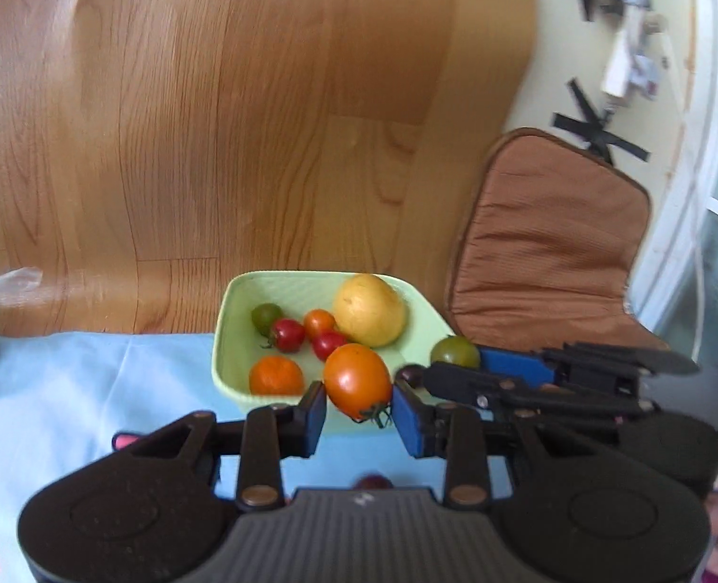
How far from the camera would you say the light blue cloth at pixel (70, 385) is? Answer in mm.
205 millimetres

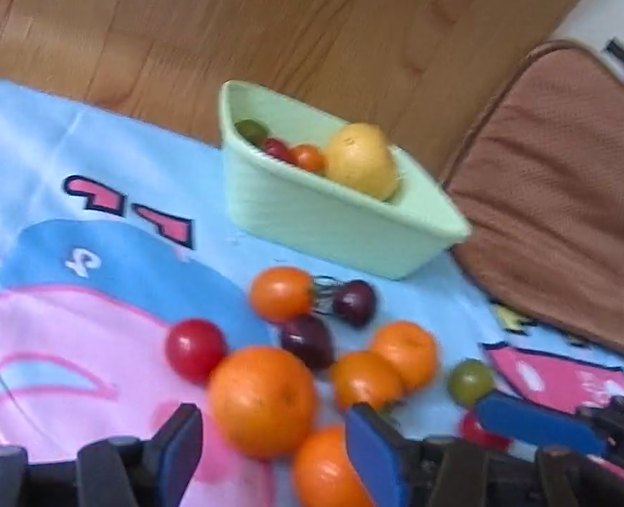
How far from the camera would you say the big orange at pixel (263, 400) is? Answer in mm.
176 millimetres

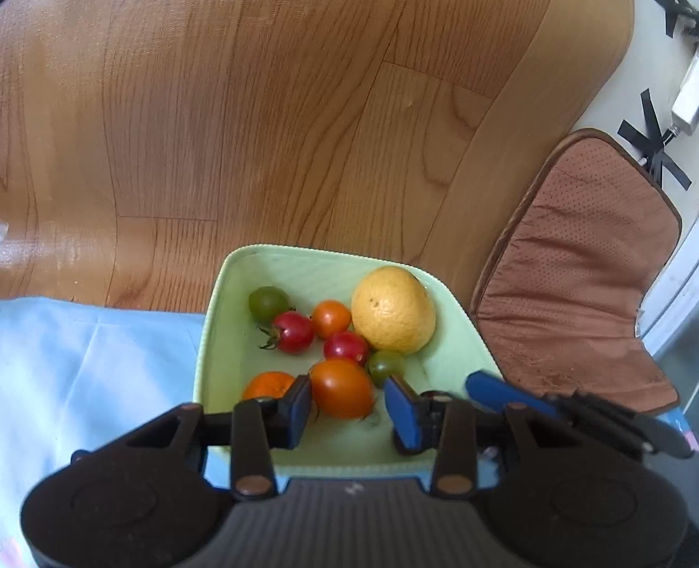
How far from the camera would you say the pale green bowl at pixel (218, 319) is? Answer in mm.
181 millimetres

